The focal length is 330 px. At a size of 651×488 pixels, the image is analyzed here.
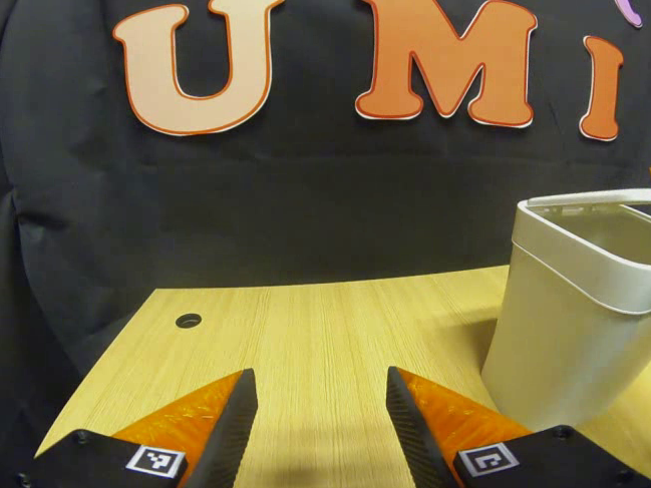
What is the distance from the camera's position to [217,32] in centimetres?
42.5

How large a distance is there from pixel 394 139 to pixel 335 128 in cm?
11.3

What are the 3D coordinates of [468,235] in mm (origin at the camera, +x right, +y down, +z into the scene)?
(329, -19, 688)

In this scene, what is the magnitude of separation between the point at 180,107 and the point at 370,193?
40.6 cm

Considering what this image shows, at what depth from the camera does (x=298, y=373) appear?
495mm

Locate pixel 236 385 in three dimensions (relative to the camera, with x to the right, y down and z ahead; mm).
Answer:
(-40, 73, 129)

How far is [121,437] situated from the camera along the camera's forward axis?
7.4cm

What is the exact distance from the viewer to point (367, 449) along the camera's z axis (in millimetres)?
339

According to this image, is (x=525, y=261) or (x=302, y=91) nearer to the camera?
(x=525, y=261)

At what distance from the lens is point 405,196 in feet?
2.04

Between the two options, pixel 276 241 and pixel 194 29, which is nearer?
pixel 194 29

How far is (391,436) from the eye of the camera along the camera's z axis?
35.7 cm

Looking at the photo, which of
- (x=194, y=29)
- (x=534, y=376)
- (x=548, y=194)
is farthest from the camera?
(x=548, y=194)

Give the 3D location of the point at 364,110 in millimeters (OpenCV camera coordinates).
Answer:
(71, -267, 523)

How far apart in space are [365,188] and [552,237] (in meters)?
0.39

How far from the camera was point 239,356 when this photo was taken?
0.53m

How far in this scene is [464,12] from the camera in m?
0.41

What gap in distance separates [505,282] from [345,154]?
53.4cm

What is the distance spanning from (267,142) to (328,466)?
0.58 metres

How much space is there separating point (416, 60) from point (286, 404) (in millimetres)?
683

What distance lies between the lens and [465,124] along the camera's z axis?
54.8 cm

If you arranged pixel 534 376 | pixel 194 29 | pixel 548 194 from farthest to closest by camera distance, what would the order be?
pixel 548 194 → pixel 194 29 → pixel 534 376
